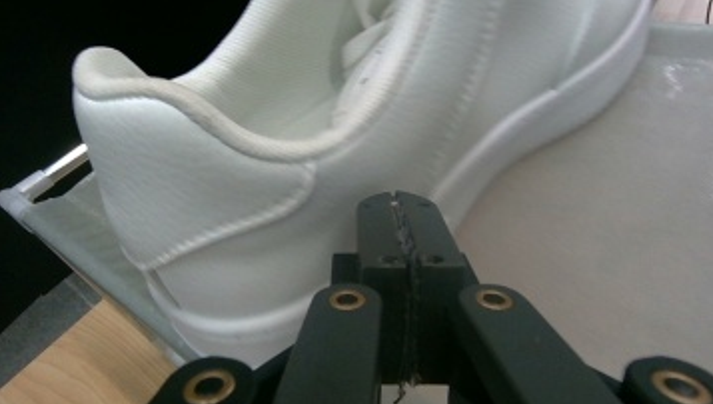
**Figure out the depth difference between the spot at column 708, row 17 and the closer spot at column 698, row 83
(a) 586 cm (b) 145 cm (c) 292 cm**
(b) 145 cm

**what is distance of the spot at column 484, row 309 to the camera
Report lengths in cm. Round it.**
7 cm

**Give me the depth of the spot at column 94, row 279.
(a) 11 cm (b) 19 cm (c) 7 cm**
(b) 19 cm

